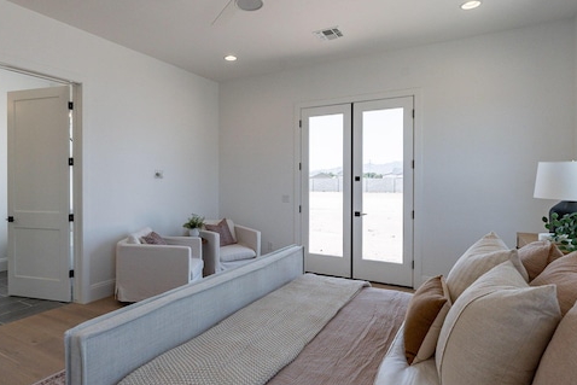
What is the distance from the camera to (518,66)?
12.9ft

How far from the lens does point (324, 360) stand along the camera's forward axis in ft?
4.69

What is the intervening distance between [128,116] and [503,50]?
4108 mm

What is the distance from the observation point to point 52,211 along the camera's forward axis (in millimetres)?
3590

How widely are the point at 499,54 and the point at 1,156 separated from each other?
20.8ft

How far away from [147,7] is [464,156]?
3.54m

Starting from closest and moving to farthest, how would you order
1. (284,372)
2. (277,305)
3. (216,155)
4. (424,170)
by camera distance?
(284,372) < (277,305) < (424,170) < (216,155)

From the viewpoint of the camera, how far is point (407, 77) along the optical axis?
14.2 ft

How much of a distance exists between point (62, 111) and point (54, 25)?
0.82 meters

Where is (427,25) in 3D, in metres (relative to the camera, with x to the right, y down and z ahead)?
(1.35, -1.63, 3.73)

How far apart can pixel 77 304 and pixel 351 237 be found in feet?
10.6

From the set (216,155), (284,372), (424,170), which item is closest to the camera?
(284,372)

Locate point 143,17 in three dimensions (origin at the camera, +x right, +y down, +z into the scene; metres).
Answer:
(-1.37, -1.64, 3.28)

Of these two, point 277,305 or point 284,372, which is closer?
point 284,372

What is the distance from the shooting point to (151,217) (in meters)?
4.35

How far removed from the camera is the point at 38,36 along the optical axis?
3130 mm

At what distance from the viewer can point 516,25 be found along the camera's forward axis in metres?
3.85

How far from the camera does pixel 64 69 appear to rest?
11.0 feet

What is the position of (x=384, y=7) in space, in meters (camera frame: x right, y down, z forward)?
(0.83, -1.62, 3.30)

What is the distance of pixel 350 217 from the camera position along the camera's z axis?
4.63 meters

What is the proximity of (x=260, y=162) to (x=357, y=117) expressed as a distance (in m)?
1.49

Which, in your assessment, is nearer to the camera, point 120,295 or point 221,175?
point 120,295

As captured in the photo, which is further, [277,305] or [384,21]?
[384,21]
